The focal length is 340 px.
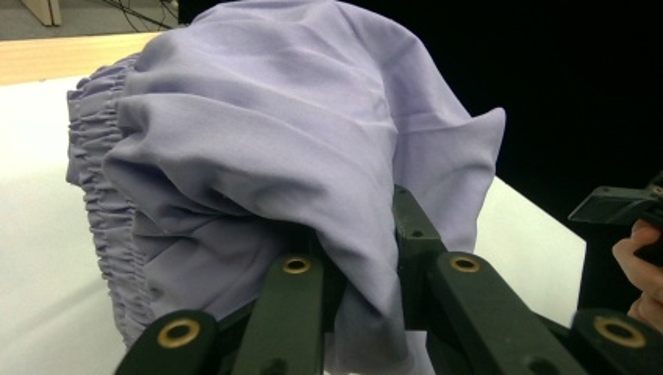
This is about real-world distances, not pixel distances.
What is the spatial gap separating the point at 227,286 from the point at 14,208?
22.7 centimetres

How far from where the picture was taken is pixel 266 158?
70 millimetres

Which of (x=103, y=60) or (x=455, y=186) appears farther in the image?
(x=103, y=60)

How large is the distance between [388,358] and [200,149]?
2.50 inches

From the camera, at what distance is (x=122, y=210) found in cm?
11.5

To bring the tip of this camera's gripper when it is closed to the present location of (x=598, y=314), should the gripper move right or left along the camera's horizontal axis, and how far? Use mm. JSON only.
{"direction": "right", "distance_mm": 36}

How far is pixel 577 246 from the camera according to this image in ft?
1.476

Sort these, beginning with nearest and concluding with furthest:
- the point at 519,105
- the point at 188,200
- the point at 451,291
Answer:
the point at 451,291 → the point at 188,200 → the point at 519,105

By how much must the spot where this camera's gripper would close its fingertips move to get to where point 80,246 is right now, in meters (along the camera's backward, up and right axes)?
(-0.107, -0.031, -0.174)

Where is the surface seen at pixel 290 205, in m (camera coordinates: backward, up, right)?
(-0.071, -0.004, -0.009)

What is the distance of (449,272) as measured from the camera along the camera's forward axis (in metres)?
0.066

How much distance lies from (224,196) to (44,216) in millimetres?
221

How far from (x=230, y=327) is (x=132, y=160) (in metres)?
0.044

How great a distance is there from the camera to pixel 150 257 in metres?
0.091

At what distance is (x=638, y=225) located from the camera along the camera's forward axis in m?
0.208

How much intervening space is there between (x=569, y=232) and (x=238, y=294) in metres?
0.522

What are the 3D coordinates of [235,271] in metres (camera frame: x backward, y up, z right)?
(-0.086, -0.021, -0.024)

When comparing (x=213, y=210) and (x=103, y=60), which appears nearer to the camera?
(x=213, y=210)

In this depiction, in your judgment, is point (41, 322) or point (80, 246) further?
point (80, 246)

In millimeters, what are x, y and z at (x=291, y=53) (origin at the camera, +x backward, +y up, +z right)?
(-86, 34, -10)

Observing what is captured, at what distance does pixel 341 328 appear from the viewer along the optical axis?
7.7cm

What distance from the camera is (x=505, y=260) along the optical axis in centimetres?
37.4

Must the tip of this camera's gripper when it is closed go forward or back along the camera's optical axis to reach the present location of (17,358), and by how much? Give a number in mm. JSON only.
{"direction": "forward", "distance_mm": 61}

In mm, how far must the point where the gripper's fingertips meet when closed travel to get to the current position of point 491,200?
388

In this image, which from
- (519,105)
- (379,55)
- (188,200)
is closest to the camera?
(188,200)

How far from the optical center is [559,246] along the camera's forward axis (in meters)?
0.434

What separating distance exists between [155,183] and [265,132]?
3.1 cm
